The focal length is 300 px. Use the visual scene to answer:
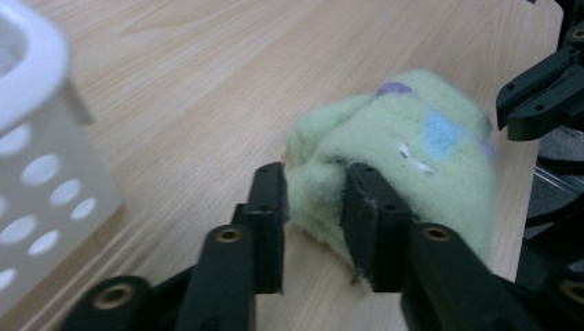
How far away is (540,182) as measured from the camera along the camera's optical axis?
110.7 cm

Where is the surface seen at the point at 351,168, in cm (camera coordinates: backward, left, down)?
(-9.5, -1.9, 0.1)

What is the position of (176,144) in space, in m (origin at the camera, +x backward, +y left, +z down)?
(-0.152, 0.058, -0.011)

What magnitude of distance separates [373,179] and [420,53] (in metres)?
0.187

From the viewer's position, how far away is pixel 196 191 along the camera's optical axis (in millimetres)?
141

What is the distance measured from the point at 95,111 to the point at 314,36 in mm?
149

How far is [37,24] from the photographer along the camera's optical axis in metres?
0.065

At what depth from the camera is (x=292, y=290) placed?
128mm

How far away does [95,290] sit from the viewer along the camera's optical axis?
0.058 metres

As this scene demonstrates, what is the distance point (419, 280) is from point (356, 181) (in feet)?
0.104

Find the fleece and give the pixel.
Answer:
(413,159)

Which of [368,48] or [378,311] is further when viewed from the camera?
[368,48]

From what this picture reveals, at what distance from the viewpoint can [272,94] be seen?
0.593ft

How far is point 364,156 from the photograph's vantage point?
0.318 ft

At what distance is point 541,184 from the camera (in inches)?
43.50

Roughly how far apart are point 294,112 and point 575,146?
1.528 meters

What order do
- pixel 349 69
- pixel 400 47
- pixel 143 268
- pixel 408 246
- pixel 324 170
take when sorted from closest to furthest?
pixel 408 246, pixel 324 170, pixel 143 268, pixel 349 69, pixel 400 47

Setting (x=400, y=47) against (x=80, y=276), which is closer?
(x=80, y=276)
